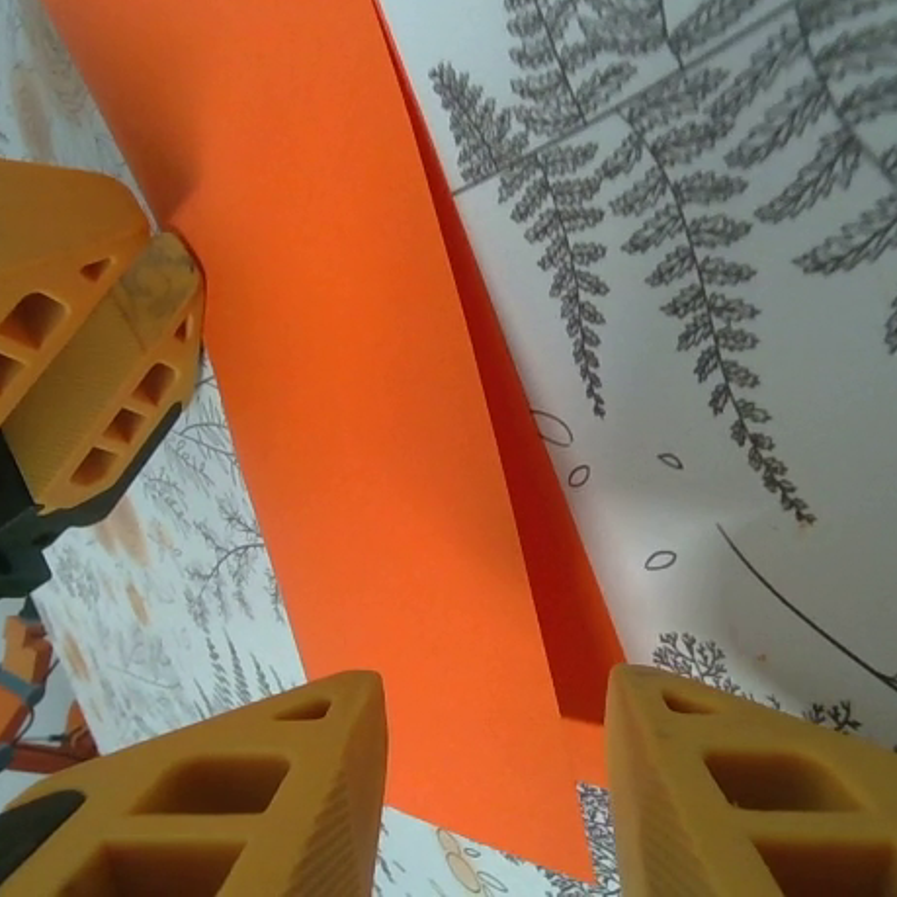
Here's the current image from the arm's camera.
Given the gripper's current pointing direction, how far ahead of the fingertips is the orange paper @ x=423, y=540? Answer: about 4.5 centimetres
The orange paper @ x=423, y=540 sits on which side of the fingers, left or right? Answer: left
